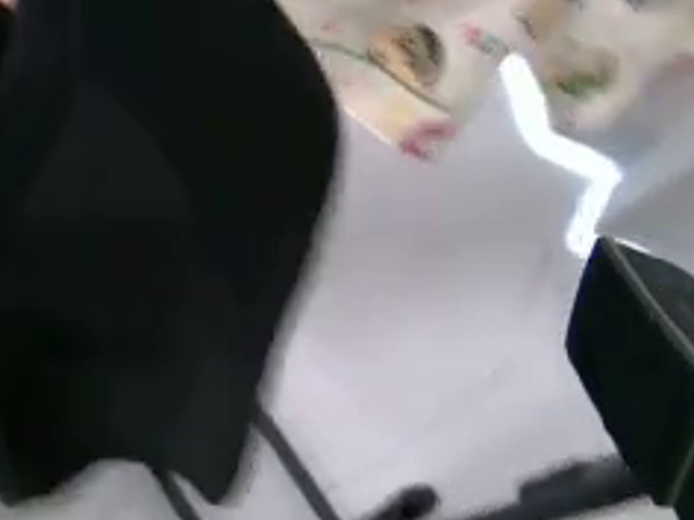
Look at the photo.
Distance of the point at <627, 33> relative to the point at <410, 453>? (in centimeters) The estimated distance from the point at <627, 33> to the point at <410, 453> is 67.3 centimeters.
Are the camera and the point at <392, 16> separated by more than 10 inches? Yes.
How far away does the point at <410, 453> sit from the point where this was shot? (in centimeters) Relative to the camera, the point at <410, 453> sits at a depth of 114.8 centimeters.
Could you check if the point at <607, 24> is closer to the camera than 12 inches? No.
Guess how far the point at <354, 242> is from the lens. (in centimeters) From the viewpoint of this photo, the point at <354, 242> is 122.6 centimeters away.
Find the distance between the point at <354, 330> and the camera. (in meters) The point at <354, 330> appears at a camera distance of 1.181 meters.
